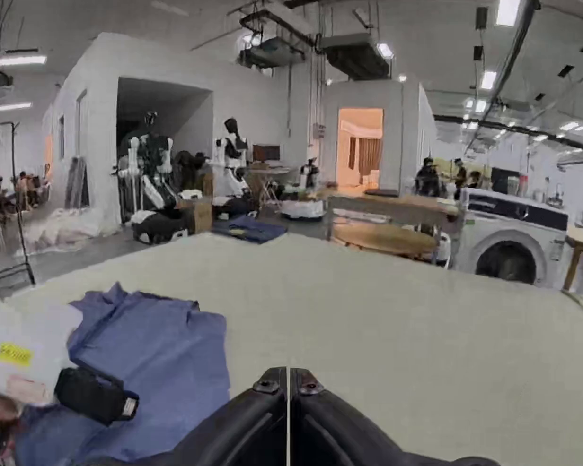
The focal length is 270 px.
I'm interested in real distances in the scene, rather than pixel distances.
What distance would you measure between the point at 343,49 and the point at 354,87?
4.833ft

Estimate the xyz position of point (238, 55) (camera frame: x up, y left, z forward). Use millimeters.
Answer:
(4290, 1247, 5520)

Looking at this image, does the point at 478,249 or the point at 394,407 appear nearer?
the point at 394,407

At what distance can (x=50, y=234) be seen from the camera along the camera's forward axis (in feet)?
7.961

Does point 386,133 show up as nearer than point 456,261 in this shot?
No

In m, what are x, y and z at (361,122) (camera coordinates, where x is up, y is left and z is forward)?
(2.771, -1.727, 6.221)

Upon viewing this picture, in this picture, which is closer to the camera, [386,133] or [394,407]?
[394,407]

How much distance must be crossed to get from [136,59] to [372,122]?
5239mm

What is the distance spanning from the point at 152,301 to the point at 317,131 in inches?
253.80

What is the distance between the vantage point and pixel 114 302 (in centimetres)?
52.3

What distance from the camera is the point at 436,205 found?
136.3 centimetres

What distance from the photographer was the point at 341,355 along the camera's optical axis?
0.429 m

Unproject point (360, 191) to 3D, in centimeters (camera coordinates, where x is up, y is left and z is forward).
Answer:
(27.4, -44.9, 171.3)

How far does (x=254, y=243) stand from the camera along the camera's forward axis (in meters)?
1.025

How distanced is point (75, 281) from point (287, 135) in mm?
6223

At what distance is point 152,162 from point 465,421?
131.38 inches

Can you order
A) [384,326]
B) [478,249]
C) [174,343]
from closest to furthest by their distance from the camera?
[174,343]
[384,326]
[478,249]

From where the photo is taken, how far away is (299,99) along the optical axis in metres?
5.968

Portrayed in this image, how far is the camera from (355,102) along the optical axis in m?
5.999

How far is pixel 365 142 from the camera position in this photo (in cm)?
629.3

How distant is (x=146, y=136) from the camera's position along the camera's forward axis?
2.668 meters

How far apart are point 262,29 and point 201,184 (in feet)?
11.619

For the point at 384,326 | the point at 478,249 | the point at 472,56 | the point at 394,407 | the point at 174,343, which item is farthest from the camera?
the point at 472,56
